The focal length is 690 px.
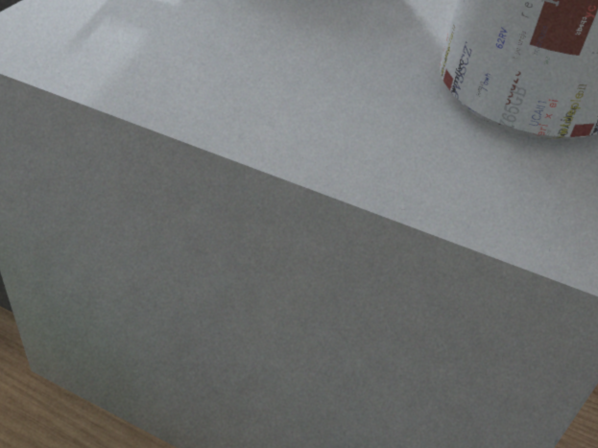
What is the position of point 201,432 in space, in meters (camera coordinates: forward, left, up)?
(0.434, 0.062, -0.132)

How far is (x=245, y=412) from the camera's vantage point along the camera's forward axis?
39.4 centimetres

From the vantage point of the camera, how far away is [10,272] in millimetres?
418

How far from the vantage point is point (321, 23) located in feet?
1.198

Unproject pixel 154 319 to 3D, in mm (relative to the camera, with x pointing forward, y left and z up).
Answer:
(376, 80, -53)

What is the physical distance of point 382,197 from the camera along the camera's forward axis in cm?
26.6

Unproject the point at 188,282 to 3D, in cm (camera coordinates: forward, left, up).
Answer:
(34.0, 5.5, -2.9)

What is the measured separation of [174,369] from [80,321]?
2.67 inches

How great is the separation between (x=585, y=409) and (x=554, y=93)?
145.6 cm

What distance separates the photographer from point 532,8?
0.264 meters

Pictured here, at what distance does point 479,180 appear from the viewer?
279 millimetres

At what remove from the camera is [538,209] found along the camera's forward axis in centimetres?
26.9

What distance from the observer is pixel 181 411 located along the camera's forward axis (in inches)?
16.86

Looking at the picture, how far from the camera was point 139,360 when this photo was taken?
412 mm
